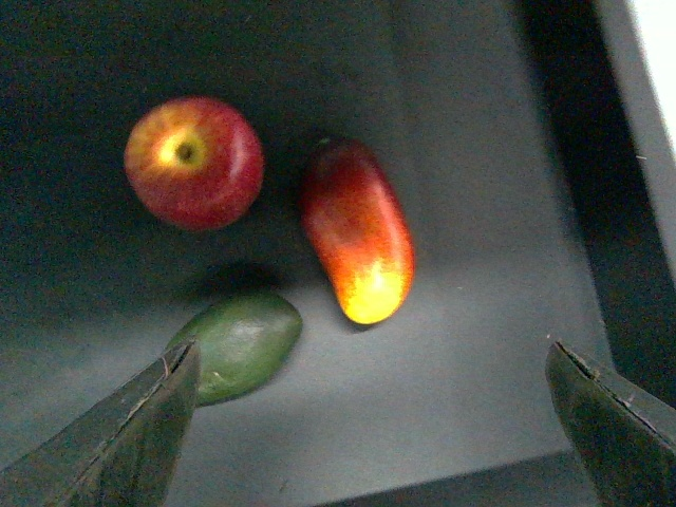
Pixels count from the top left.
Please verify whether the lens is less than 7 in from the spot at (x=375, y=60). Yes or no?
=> no
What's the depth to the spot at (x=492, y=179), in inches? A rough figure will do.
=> 13 in
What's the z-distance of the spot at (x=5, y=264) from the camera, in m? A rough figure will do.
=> 0.27 m
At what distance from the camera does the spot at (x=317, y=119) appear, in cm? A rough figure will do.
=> 31 cm
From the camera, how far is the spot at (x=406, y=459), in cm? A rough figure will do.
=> 27 cm
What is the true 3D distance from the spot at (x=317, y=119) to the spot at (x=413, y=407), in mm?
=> 214 mm
